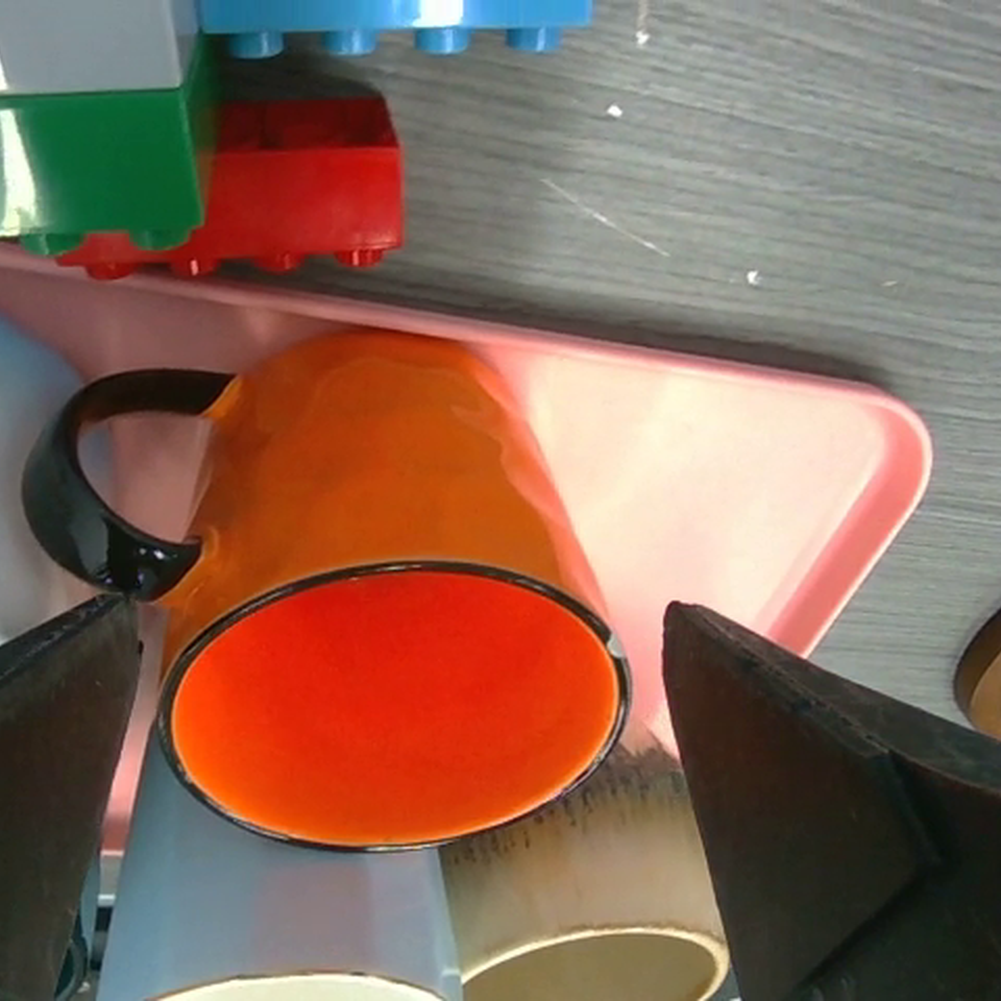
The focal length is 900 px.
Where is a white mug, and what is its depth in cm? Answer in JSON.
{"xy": [255, 918], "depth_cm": 18.3}
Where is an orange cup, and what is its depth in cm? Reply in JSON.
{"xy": [397, 668], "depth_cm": 22.6}
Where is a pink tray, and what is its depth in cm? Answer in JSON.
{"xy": [741, 474], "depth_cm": 25.3}
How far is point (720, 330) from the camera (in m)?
0.23
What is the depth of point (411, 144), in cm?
18.8
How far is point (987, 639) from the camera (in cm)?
31.3
